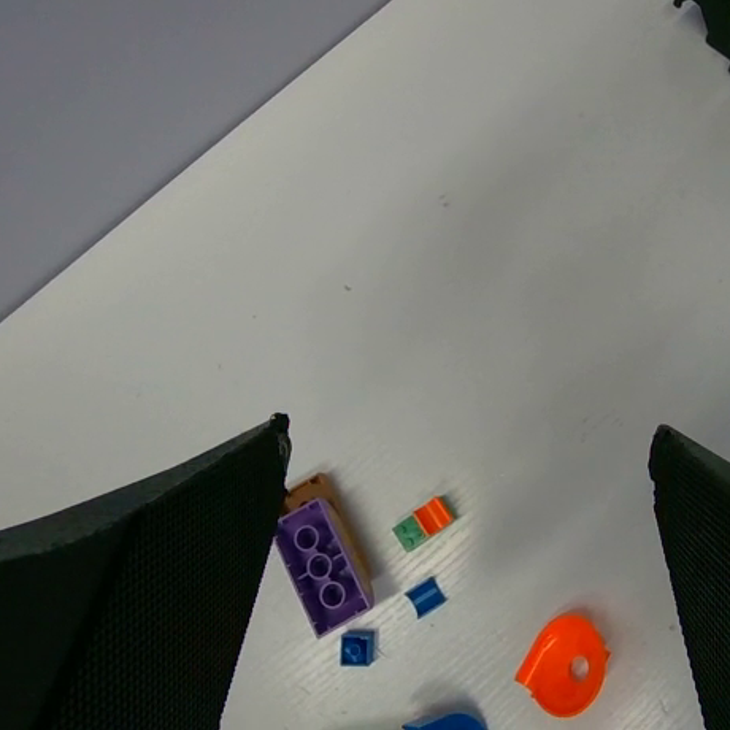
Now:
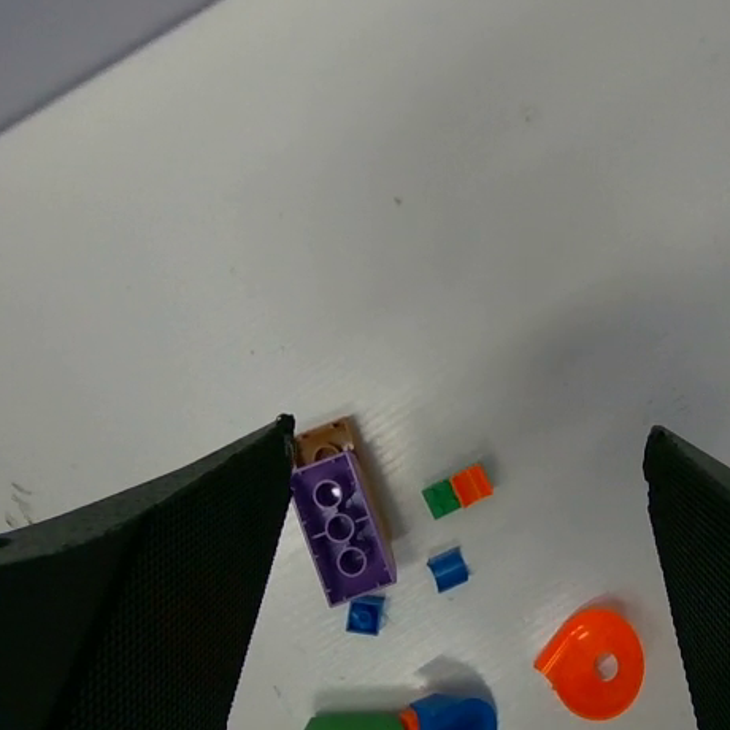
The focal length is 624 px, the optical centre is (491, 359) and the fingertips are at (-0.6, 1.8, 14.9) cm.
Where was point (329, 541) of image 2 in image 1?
[311, 579]
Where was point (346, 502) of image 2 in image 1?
[326, 544]
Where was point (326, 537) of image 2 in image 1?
[309, 576]
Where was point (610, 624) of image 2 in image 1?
[578, 629]
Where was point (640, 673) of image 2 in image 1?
[604, 668]
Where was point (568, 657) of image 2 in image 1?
[545, 665]
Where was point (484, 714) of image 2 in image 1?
[470, 728]
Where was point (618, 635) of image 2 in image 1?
[585, 638]
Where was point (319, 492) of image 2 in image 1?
[300, 537]
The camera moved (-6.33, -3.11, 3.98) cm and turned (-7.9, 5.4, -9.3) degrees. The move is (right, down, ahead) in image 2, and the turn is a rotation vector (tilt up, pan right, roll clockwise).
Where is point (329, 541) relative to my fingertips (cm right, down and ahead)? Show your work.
Same point in image 1: (311, 579)
Lens distortion: small
Without the rotation = (311, 579) rotated by (7.9, -5.4, 9.3) degrees = (226, 456)
Shift in x = 226 - 329 = -103 px
Pixels from centre = 226 - 491 = -265 px
Depth = (focal length × move right - pixels from centre × move ahead) / shift = (624 × (-6.33) - (-265) × 3.98) / (-103) = (-3949.92 - (-1054.7)) / (-103) = -2895.22 / (-103) = 28.1 cm
Right of the camera = (x - centre x) × depth / focal length = (329 - 491) × 28.1 / 624 = -7.3 cm
Down from the camera = (y - centre y) × depth / focal length = (541 - 359) × 28.1 / 624 = 8.2 cm
Offset = (right, down, depth) - fingertips = (-7.3, 8.2, 28.1) - (-0.6, 1.8, 14.9) = (-6.7, 6.4, 13.2) cm
Between the fingers? no
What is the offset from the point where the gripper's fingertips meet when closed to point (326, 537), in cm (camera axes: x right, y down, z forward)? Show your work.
Same point in image 1: (309, 576)
Lens distortion: small
Without the rotation = (309, 576) rotated by (7.9, -5.4, 9.3) degrees = (225, 453)
Shift in x = 225 - 326 = -101 px
Pixels from centre = 225 - 491 = -266 px
Depth = (focal length × move right - pixels from centre × move ahead) / shift = (624 × (-6.33) - (-266) × 3.98) / (-101) = (-3949.92 - (-1058.68)) / (-101) = -2891.24 / (-101) = 28.6 cm
Right of the camera = (x - centre x) × depth / focal length = (326 - 491) × 28.6 / 624 = -7.6 cm
Down from the camera = (y - centre y) × depth / focal length = (537 - 359) × 28.6 / 624 = 8.2 cm
Offset = (right, down, depth) - fingertips = (-7.6, 8.2, 28.6) - (-0.6, 1.8, 14.9) = (-7.0, 6.4, 13.7) cm
Between the fingers? no
